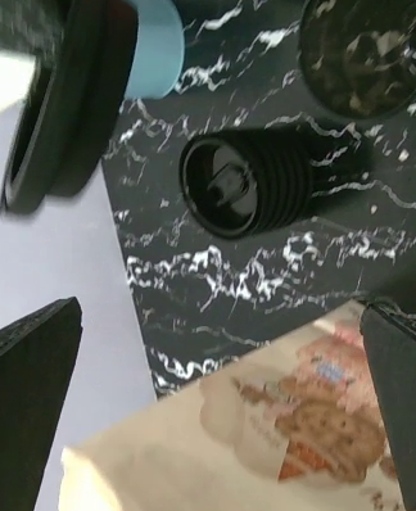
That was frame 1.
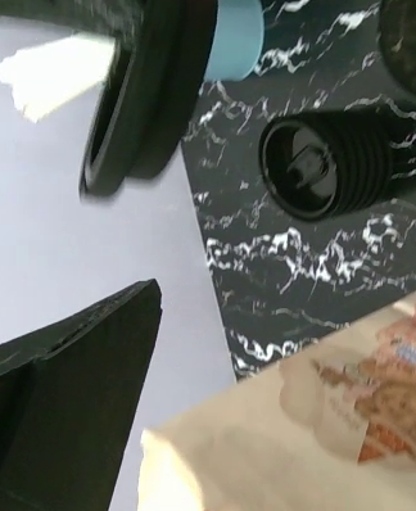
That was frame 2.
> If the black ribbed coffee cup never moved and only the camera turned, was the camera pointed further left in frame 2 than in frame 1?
yes
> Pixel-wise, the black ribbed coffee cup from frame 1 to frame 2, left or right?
right
